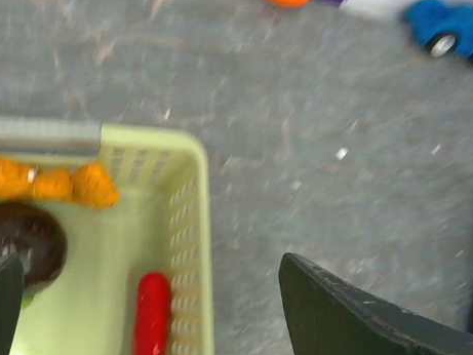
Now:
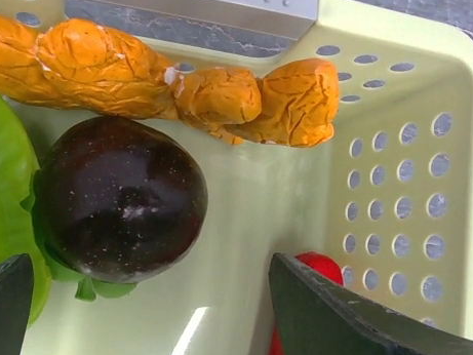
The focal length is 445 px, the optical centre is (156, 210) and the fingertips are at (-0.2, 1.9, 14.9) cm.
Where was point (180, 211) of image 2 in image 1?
[41, 250]
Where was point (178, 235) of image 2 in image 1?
[43, 264]
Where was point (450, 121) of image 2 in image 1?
[194, 182]
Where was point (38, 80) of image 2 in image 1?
out of view
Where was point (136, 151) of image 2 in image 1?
[15, 220]
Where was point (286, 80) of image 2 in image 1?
[80, 175]
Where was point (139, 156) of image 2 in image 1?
[14, 223]
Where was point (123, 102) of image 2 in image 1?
[8, 193]
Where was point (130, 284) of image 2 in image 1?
[29, 296]
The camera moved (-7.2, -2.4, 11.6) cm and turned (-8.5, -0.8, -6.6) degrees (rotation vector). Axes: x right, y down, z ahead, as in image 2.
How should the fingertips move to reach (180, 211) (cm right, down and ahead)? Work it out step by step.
Match in image 1: (41, 250)
Lens distortion: small
Without the rotation = (41, 250) rotated by (8.5, 0.8, 6.6) degrees = (48, 171)
Shift in x = 48 - 180 = -132 px
Pixels from centre = 48 - 156 = -108 px
Depth = (focal length · move right - pixels from centre · move ahead) / shift = (445 · (-7.2) - (-108) · 11.6) / (-132) = (-3204 - (-1252.8)) / (-132) = -1951.2 / (-132) = 14.8 cm
Right of the camera = (x - centre x) · depth / focal length = (180 - 156) · 14.8 / 445 = 0.8 cm
Down from the camera = (y - centre y) · depth / focal length = (211 - 210) · 14.8 / 445 = 0.0 cm
Offset = (right, down, depth) - fingertips = (0.8, 0.0, 14.8) - (-0.2, 1.9, 14.9) = (1.0, -1.9, -0.1) cm
Between the fingers? maybe
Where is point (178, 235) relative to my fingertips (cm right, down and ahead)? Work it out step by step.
Match in image 1: (43, 264)
Lens distortion: small
Without the rotation = (43, 264) rotated by (8.5, 0.8, 6.6) degrees = (48, 185)
Shift in x = 48 - 178 = -130 px
Pixels from centre = 48 - 156 = -108 px
Depth = (focal length · move right - pixels from centre · move ahead) / shift = (445 · (-7.2) - (-108) · 11.6) / (-130) = (-3204 - (-1252.8)) / (-130) = -1951.2 / (-130) = 15.0 cm
Right of the camera = (x - centre x) · depth / focal length = (178 - 156) · 15.0 / 445 = 0.7 cm
Down from the camera = (y - centre y) · depth / focal length = (235 - 210) · 15.0 / 445 = 0.8 cm
Offset = (right, down, depth) - fingertips = (0.7, 0.8, 15.0) - (-0.2, 1.9, 14.9) = (0.9, -1.1, 0.1) cm
Between the fingers? maybe
